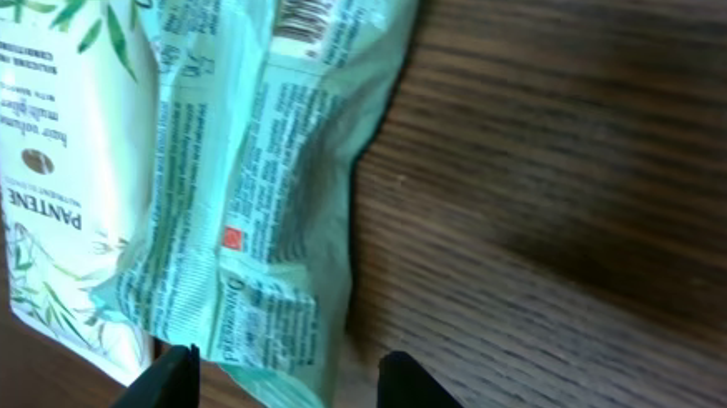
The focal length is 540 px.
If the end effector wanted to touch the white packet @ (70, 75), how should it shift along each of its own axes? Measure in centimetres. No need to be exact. left 6 centimeters, up 4 centimeters, forward 8 centimeters
